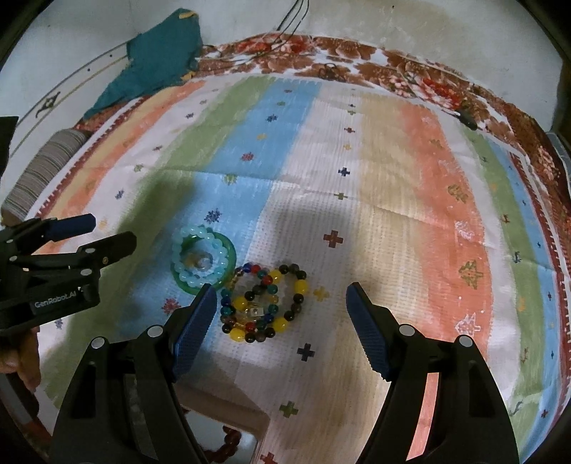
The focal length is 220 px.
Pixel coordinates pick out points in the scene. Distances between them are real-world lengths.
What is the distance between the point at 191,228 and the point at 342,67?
24.64 inches

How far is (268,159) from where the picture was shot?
11.82 inches

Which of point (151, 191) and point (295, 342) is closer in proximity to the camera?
point (295, 342)

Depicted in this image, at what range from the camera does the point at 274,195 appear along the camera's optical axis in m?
0.261

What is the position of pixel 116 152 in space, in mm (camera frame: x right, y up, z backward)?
(-368, 176, -351)

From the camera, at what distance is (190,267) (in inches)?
8.53

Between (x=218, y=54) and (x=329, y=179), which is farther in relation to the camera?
(x=218, y=54)

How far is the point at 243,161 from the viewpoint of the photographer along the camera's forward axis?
0.301 m

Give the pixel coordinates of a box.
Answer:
[228, 410]

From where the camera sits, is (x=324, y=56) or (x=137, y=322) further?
(x=324, y=56)

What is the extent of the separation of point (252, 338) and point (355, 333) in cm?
9.2

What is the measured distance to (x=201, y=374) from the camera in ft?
0.529

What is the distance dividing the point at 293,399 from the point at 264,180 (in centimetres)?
24.7

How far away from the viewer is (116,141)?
14.95 inches

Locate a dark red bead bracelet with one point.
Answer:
[228, 442]

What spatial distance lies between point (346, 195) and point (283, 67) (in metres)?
0.536

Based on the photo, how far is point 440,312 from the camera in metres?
0.181

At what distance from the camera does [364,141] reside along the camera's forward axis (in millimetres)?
320

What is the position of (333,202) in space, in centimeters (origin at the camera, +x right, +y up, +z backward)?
(5.7, 3.6, -25.0)
